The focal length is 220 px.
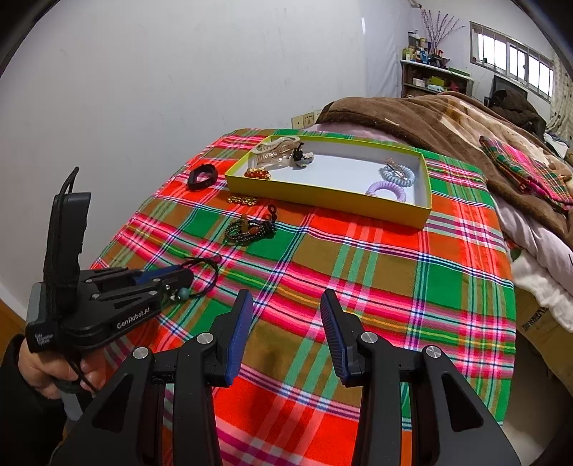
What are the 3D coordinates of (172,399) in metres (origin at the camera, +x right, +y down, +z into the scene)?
(-0.099, 0.139, 0.136)

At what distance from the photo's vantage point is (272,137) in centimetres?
38.6

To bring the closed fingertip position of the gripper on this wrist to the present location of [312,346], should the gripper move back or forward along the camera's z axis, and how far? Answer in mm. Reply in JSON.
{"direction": "forward", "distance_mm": 34}

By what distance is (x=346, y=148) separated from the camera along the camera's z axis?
342 millimetres

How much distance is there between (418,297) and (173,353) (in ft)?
0.649

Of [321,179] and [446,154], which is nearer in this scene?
[321,179]

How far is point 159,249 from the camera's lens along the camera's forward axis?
267 millimetres

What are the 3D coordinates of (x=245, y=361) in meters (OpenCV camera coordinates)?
(-0.032, 0.099, 0.160)

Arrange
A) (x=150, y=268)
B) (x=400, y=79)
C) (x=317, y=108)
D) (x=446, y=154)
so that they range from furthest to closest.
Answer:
(x=400, y=79) > (x=317, y=108) > (x=446, y=154) > (x=150, y=268)

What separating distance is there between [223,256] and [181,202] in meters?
0.152

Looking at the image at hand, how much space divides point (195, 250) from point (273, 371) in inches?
6.71

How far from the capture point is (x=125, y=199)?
2.508ft

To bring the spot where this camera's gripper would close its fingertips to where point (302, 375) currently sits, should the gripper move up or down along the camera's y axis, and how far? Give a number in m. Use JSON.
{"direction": "down", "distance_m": 0.068}

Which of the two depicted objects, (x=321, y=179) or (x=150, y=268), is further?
(x=321, y=179)

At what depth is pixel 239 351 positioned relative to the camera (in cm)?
8.2

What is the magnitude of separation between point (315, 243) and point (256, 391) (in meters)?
0.157

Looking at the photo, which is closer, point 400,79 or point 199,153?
point 199,153

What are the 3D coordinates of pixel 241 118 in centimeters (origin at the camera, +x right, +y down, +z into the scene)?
(-21.1, -59.6, 94.9)

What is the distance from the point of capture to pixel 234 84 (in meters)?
0.807

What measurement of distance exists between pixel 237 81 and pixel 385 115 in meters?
0.729

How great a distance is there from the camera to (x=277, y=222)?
0.266 meters

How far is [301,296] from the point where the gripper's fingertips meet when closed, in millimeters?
71

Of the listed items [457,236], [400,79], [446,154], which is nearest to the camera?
[457,236]

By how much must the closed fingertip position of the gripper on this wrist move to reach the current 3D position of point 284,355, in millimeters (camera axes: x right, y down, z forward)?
(-2, 56, 31)

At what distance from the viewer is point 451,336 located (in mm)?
141

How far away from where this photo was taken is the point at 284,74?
0.929m

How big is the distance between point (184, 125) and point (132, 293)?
89.8 centimetres
